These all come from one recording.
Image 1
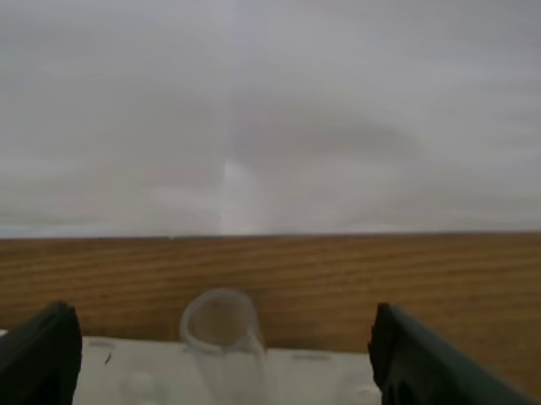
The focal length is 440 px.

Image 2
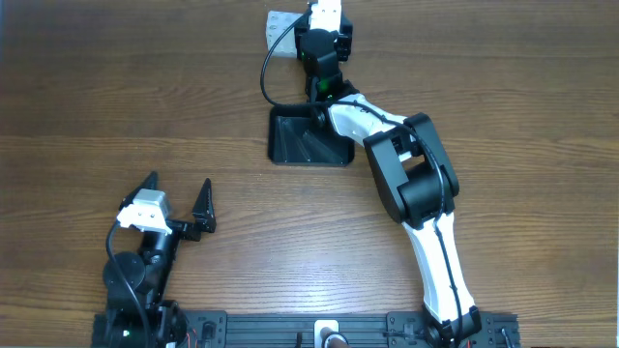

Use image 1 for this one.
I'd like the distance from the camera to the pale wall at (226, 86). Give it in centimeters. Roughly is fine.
23 cm
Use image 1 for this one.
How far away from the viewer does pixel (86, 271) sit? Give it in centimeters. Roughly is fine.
26 cm
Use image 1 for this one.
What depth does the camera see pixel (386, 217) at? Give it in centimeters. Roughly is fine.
30 cm
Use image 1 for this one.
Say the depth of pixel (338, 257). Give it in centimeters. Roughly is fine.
29 cm
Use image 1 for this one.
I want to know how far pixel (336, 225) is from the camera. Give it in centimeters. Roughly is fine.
30 cm
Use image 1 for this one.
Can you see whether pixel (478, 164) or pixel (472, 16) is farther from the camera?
pixel (478, 164)
